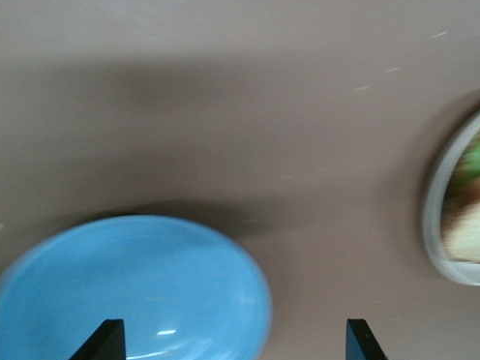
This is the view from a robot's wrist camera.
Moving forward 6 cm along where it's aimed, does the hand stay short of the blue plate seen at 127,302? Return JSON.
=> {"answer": true}
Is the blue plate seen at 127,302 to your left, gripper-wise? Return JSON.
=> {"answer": true}
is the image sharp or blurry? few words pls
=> blurry, looks like motion blur
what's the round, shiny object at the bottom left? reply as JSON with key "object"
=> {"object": "plate"}
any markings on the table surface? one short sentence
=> There are a few short, pale streaks scattered across the brownish-grey surface.
